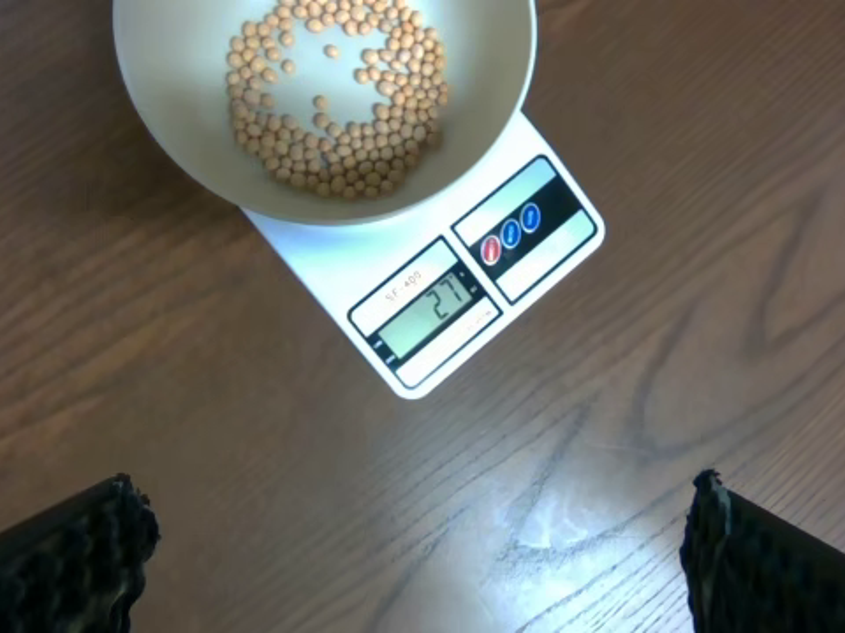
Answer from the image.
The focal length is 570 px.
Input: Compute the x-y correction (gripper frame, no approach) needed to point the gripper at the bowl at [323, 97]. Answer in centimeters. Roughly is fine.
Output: Go 5 cm to the left and 5 cm up.
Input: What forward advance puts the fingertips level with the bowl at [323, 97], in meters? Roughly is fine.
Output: That'd be 0.23 m.
